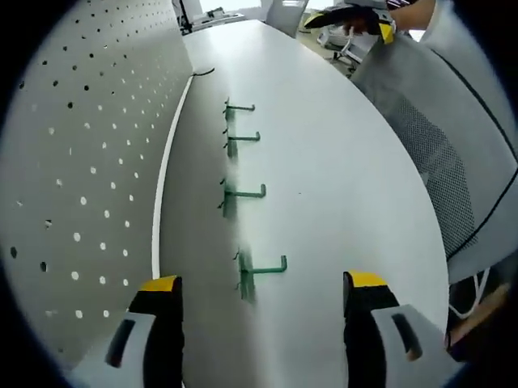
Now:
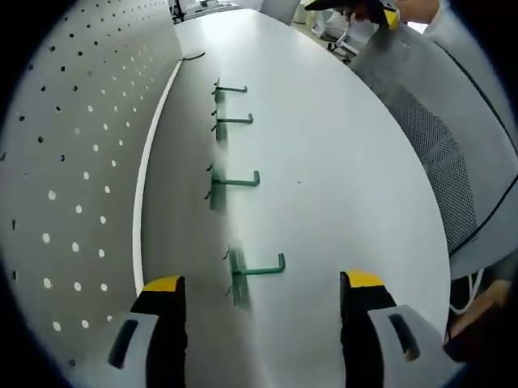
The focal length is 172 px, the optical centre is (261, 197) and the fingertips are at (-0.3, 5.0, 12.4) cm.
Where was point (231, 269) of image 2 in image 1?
[240, 268]
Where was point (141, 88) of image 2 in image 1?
[156, 106]
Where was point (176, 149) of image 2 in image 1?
[191, 163]
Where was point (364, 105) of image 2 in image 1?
[364, 118]
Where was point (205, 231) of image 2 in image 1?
[218, 236]
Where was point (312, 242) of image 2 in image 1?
[313, 246]
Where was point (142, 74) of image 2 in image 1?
[158, 92]
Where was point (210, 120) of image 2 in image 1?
[221, 137]
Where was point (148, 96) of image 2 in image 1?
[164, 113]
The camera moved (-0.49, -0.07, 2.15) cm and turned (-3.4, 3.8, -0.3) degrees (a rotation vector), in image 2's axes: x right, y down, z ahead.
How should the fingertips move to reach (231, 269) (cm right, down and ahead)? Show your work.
In image 1: (240, 268)
Lens distortion: small
With the camera's turn undone = (240, 268) rotated by (3.4, -3.8, 0.3) degrees = (229, 257)
Disparity in y = 257 - 269 = -12 px
Pixels from centre = 257 - 197 = 60 px
Depth = (focal length * move down - pixels from centre * move ahead) / disparity = (172 * (-0.07) - 60 * 2.15) / (-12) = (-12.04 - 129) / (-12) = -141.04 / (-12) = 11.8 cm
Right of the camera ≈ -2.2 cm
Down from the camera ≈ 5.3 cm
From the fingertips = (right, down, depth) - fingertips = (-2.2, 5.3, 11.8) - (-0.3, 5.0, 12.4) = (-1.9, 0.3, -0.6) cm
Between the fingers? yes
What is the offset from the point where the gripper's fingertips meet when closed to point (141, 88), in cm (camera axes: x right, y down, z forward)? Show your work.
In image 1: (156, 106)
Lens distortion: too large to triangulate
Depth ≈ 14.2 cm
Right of the camera ≈ -15.1 cm
Down from the camera ≈ -13.7 cm
From the fingertips = (right, down, depth) - fingertips = (-15.1, -13.7, 14.2) - (-0.3, 5.0, 12.4) = (-14.8, -18.7, 1.8) cm
Between the fingers? no
